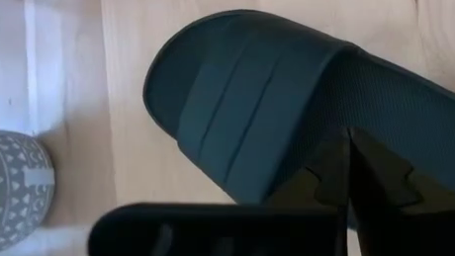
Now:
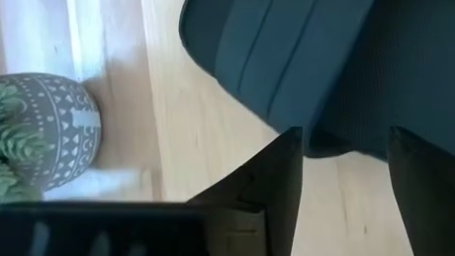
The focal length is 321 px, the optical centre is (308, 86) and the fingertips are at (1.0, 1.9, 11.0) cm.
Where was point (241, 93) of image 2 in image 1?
[201, 161]
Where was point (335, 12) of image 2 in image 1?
[284, 94]
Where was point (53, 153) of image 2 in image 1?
[0, 217]
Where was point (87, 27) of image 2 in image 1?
[46, 80]
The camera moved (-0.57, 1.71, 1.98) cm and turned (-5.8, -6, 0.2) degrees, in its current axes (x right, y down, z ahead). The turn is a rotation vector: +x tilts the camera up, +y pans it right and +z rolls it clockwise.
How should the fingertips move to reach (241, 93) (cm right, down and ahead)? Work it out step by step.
Match in image 1: (201, 161)
Lens distortion: small
With the camera's turn undone = (201, 161) rotated by (5.8, 6, -0.2) degrees = (239, 126)
Disparity in y = 126 - 93 = 33 px
Pixels from centre = 126 - 86 = 40 px
Depth = (focal length * move down - pixels from centre * move ahead) / disparity = (321 * 1.71 - 40 * 1.98) / 33 = (548.91 - 79.2) / 33 = 469.71 / 33 = 14.2 cm
Right of the camera = (x - centre x) * depth / focal length = (241 - 308) * 14.2 / 321 = -3.0 cm
Down from the camera = (y - centre y) * depth / focal length = (93 - 86) * 14.2 / 321 = 0.3 cm
From the fingertips = (right, down, depth) - fingertips = (-3.0, 0.3, 14.2) - (1.0, 1.9, 11.0) = (-4.0, -1.6, 3.2) cm
Between the fingers? no
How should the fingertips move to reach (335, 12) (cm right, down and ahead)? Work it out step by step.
Match in image 1: (284, 94)
Lens distortion: small
With the camera's turn undone = (284, 94) rotated by (5.8, 6, -0.2) degrees = (318, 61)
Disparity in y = 61 - 12 = 49 px
Pixels from centre = 61 - 86 = -25 px
Depth = (focal length * move down - pixels from centre * move ahead) / disparity = (321 * 1.71 - (-25) * 1.98) / 49 = (548.91 - (-49.5)) / 49 = 598.41 / 49 = 12.2 cm
Right of the camera = (x - centre x) * depth / focal length = (335 - 308) * 12.2 / 321 = 1.0 cm
Down from the camera = (y - centre y) * depth / focal length = (12 - 86) * 12.2 / 321 = -2.8 cm
From the fingertips = (right, down, depth) - fingertips = (1.0, -2.8, 12.2) - (1.0, 1.9, 11.0) = (0.0, -4.7, 1.2) cm
Between the fingers? no
